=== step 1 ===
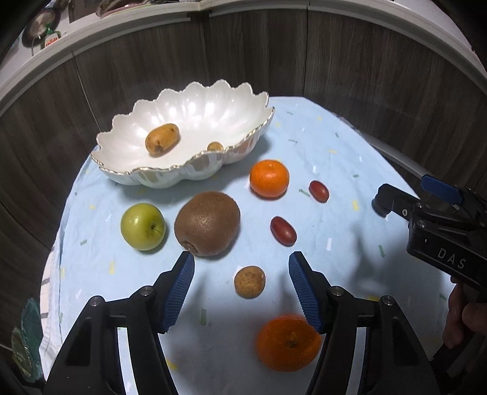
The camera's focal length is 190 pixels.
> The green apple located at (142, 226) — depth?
It's 156 millimetres away.
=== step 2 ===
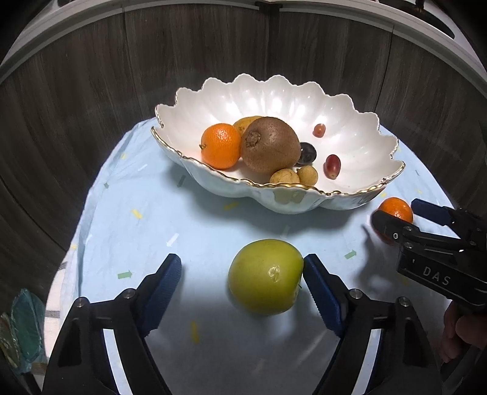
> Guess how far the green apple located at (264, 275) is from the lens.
Approximately 91 millimetres.
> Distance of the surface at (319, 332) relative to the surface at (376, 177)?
Roughly 143 millimetres.
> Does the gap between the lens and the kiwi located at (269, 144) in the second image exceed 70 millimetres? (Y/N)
Y
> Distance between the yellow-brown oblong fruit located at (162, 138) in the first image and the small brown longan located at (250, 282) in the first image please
approx 233 millimetres
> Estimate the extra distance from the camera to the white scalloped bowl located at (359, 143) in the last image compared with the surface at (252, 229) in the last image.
Estimated 51 millimetres.
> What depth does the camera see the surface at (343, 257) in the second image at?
It's roughly 140 millimetres from the lens.
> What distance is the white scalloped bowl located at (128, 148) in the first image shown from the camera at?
The white scalloped bowl located at (128, 148) in the first image shown sits about 271 millimetres away.
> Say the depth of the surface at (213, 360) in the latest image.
I'd say 90 millimetres.
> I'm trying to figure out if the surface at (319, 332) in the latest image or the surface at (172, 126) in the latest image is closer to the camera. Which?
The surface at (319, 332) in the latest image is closest.
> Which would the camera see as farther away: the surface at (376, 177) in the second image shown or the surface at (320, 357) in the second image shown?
The surface at (376, 177) in the second image shown is farther.
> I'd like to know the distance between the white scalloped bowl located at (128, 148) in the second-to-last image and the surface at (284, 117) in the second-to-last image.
About 297 millimetres apart.
